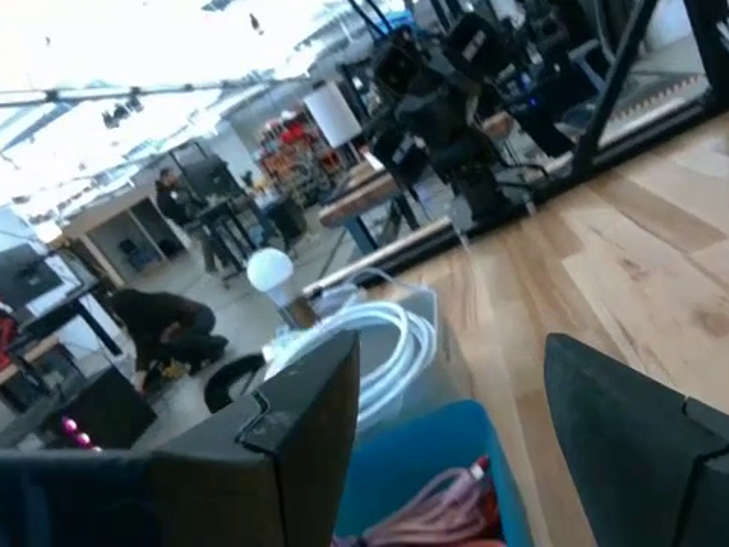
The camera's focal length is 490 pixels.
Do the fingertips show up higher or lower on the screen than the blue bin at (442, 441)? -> higher
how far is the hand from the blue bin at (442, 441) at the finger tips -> approx. 222 millimetres
